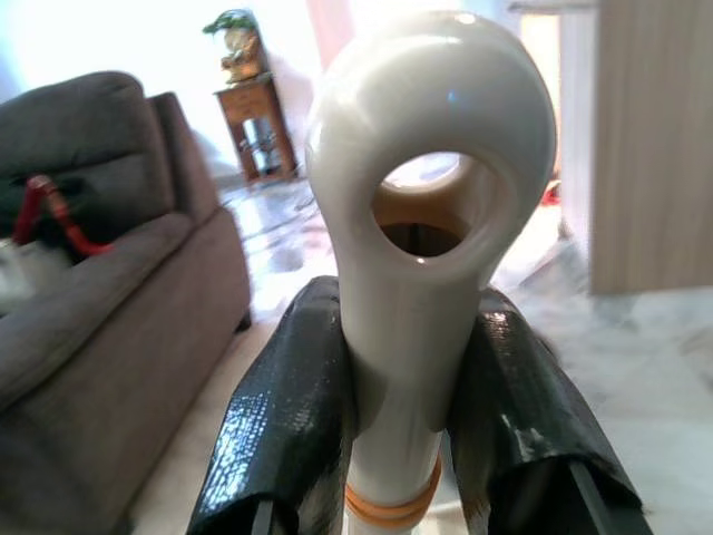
I'd like to know which is nearer the camera: pixel (654, 99) or pixel (491, 339).
A. pixel (654, 99)
B. pixel (491, 339)
B. pixel (491, 339)
distance from pixel (614, 54) to pixel (491, 339)?
A. 82 in
B. 47 in
C. 143 in
B. 47 in
For this image, determine the depth of pixel (8, 372).
A. 31 in
B. 134 in
C. 64 in
D. 280 in
A. 31 in
What depth would a depth sensor at the camera report for pixel (617, 70)?
A. 40 in
B. 21 in
A. 40 in
How far into the scene is pixel (614, 54), counting from the camera?
A. 72 in
B. 40 in
B. 40 in
Please tell me the depth of pixel (82, 479) as seen from the camera.
A. 51 in
B. 34 in
C. 77 in
D. 117 in
B. 34 in
